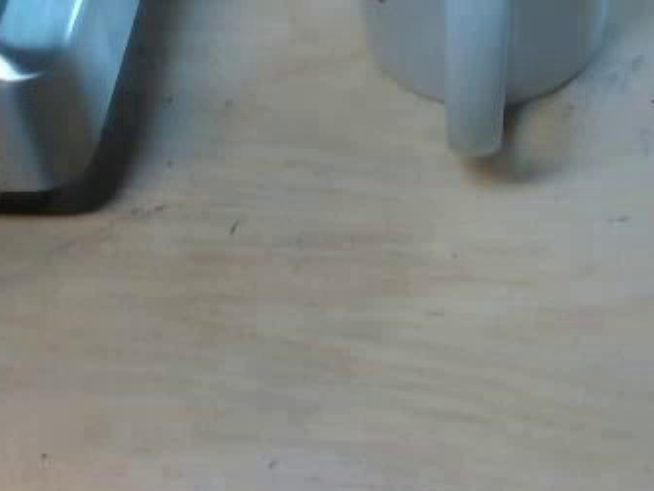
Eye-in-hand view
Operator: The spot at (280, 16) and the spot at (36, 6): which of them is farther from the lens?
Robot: the spot at (280, 16)
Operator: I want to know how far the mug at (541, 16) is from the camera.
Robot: 35.0 centimetres
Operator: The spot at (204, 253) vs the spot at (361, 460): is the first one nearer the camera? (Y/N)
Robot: N
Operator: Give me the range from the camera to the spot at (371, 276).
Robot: 34.3 centimetres
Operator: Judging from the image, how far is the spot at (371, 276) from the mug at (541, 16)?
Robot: 9.0 centimetres
